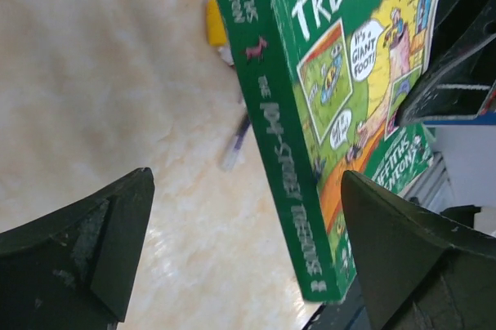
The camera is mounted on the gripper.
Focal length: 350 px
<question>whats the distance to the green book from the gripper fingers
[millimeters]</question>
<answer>78 mm.</answer>
